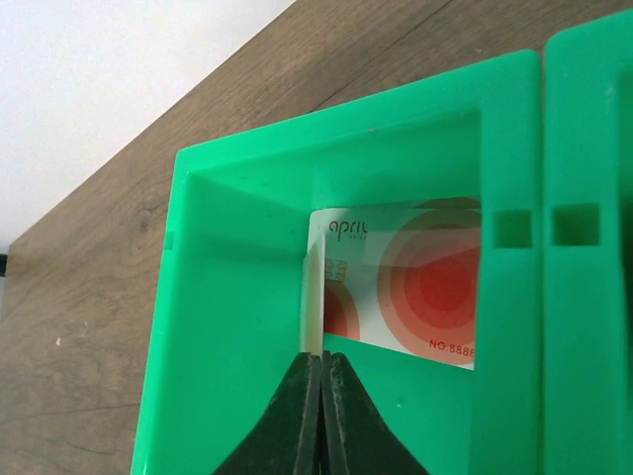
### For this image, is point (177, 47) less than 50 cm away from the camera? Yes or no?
yes

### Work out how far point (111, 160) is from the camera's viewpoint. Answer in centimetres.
38 cm

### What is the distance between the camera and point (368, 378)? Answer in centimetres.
16 cm

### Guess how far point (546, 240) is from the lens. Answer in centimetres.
6 cm

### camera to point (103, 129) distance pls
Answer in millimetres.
339 mm

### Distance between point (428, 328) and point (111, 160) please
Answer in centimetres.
36 cm

